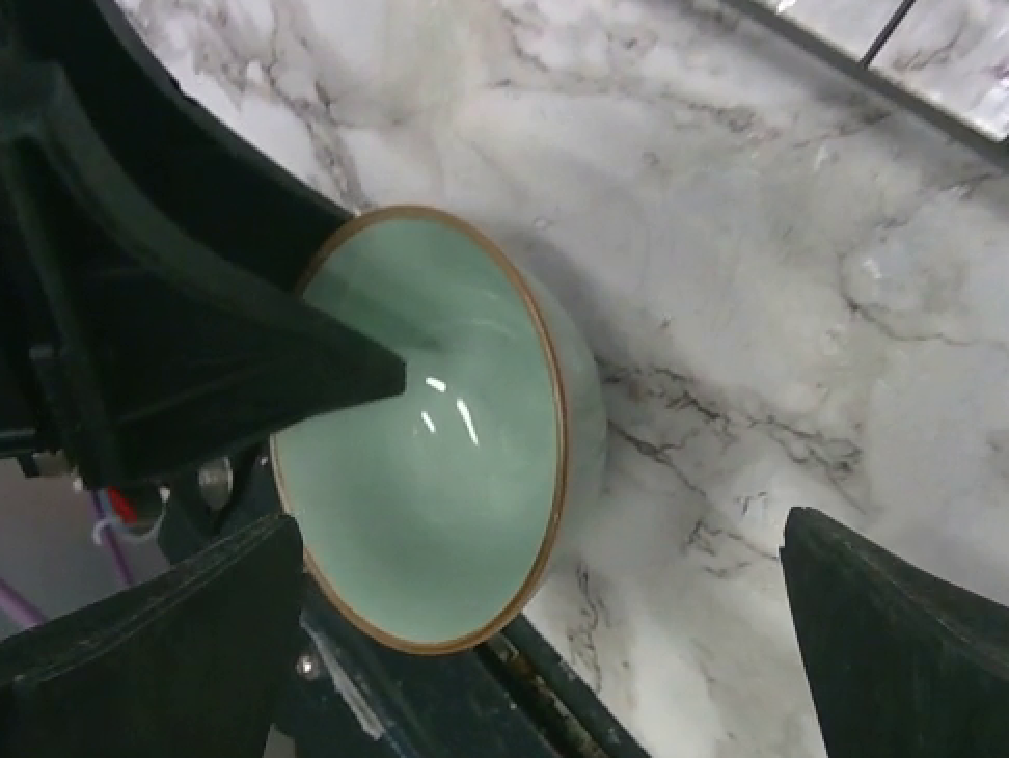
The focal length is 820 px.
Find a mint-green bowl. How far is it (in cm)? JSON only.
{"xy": [445, 457], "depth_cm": 26.8}
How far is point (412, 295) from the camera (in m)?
0.24
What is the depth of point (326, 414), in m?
0.23
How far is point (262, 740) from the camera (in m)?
0.13
